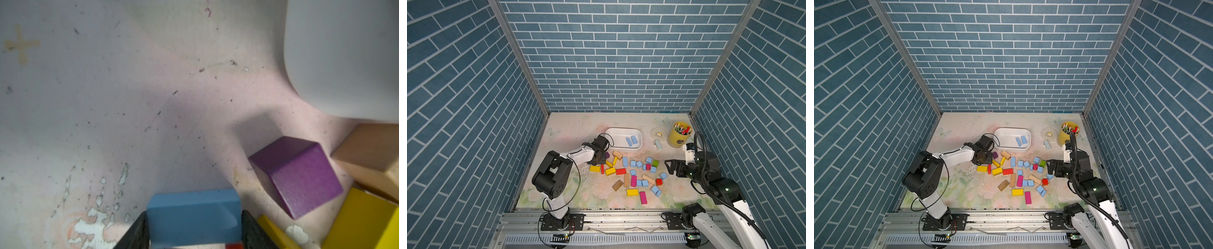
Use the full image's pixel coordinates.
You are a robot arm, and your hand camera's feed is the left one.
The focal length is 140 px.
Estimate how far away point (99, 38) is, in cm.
9.2
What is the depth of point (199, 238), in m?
0.09
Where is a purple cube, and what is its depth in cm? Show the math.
Pixel: (298, 174)
Endpoints: (275, 188), (326, 155)
Size in the image = sqrt((326 - 275)^2 + (188 - 155)^2) = 61 px
Real size: about 3.0 cm
Depth = focal length * real size / size in the image = 140 * 3.0 / 61 = 6.9 cm
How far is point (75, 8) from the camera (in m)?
0.09
